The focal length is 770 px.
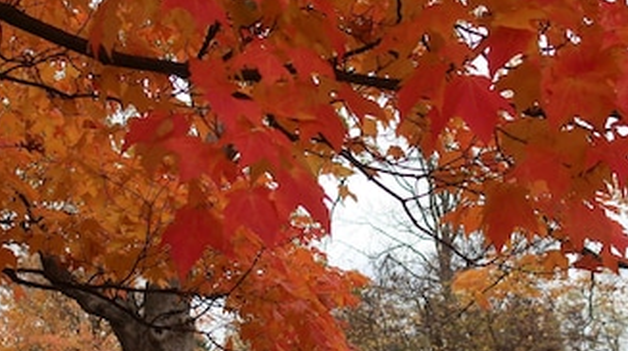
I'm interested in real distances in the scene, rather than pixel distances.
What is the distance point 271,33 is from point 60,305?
23.6m

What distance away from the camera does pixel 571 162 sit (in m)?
1.96

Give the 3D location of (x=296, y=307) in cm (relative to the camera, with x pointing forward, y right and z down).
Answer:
(406, -9, 70)

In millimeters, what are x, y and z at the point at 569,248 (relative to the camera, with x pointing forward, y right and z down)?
(3579, 1178, 338)

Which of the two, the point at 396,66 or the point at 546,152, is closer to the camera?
the point at 546,152

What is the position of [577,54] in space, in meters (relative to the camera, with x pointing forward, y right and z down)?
(1.81, 0.61, -0.28)

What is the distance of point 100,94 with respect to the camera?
2.62m

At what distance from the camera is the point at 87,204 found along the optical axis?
4174mm

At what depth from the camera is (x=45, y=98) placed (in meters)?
4.03

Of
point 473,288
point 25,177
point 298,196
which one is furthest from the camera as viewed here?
point 473,288

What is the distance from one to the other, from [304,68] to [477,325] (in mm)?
20807

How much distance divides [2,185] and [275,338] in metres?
1.66

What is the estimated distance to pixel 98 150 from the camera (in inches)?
162

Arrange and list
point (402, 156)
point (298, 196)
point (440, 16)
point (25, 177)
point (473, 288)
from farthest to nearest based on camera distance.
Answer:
1. point (473, 288)
2. point (25, 177)
3. point (402, 156)
4. point (440, 16)
5. point (298, 196)

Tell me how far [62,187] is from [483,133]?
9.33 ft

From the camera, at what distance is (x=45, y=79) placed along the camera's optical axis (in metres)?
4.02

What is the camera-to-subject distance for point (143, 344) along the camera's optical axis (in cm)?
1062

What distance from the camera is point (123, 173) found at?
13.3 ft

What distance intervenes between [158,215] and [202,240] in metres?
2.36

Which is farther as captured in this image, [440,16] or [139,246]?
[139,246]

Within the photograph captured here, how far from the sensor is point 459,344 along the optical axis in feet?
70.6

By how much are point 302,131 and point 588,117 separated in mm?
661

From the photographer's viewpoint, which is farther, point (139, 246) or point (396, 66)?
point (139, 246)
